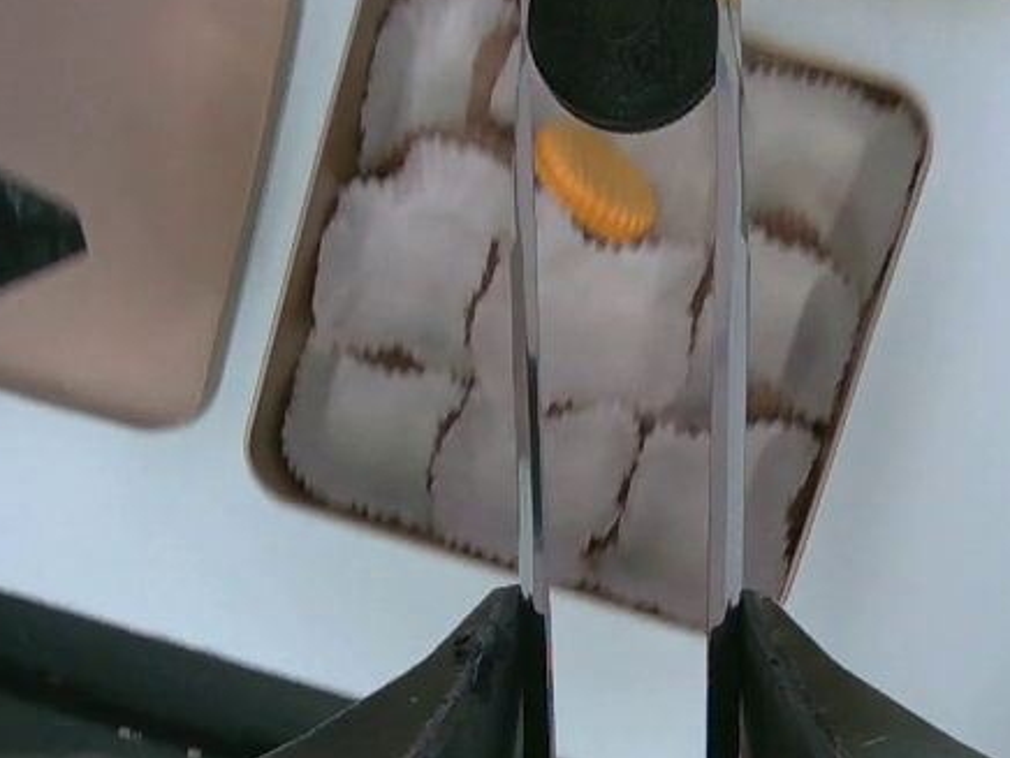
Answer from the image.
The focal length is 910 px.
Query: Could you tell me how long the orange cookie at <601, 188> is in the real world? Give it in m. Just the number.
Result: 0.049
